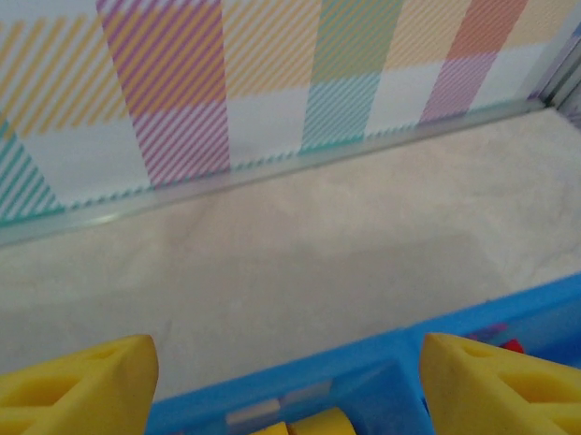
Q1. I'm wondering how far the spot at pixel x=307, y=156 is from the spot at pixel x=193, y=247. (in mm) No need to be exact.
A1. 180 millimetres

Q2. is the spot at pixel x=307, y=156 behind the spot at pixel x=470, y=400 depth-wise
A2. yes

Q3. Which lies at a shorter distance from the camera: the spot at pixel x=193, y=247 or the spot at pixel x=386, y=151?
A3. the spot at pixel x=193, y=247

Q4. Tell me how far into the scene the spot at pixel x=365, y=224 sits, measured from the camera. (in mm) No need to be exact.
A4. 371 millimetres

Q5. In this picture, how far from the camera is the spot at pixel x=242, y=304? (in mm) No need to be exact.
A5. 309 millimetres

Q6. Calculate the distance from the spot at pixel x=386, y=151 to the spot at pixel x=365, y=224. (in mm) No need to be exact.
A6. 119 millimetres

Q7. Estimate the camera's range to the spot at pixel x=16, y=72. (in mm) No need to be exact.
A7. 254 millimetres

